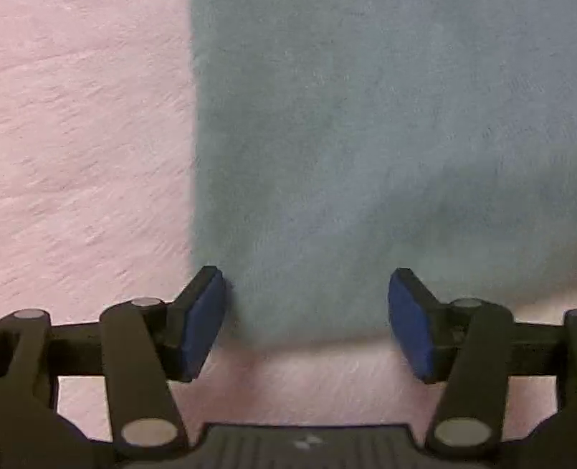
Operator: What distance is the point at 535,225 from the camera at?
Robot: 6.2 inches
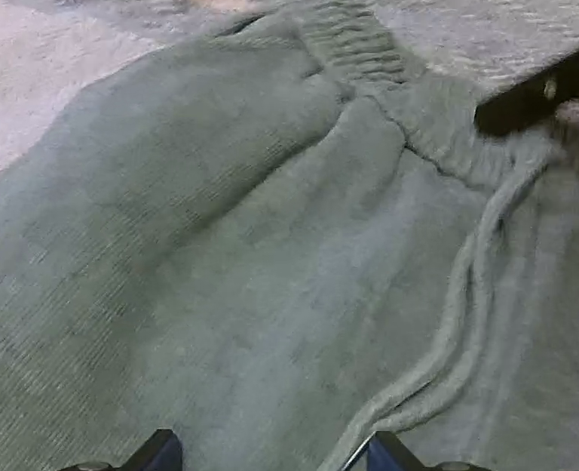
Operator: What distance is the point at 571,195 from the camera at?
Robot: 8.1 inches
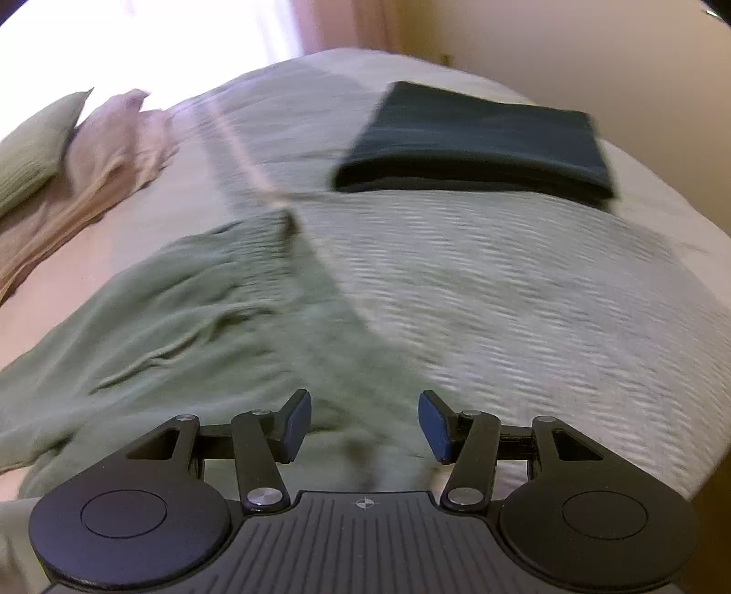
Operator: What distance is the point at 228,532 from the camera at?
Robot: 1.9 inches
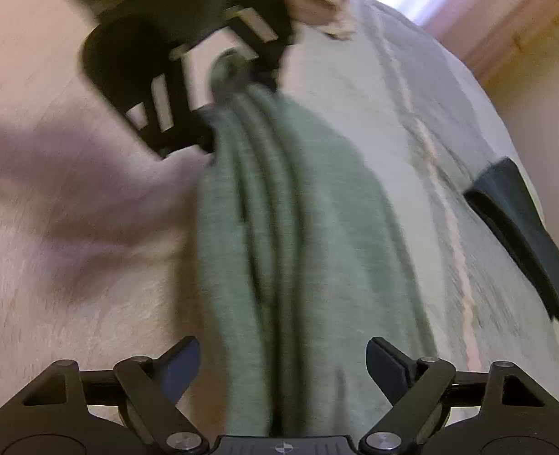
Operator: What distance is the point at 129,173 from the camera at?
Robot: 11.6 inches
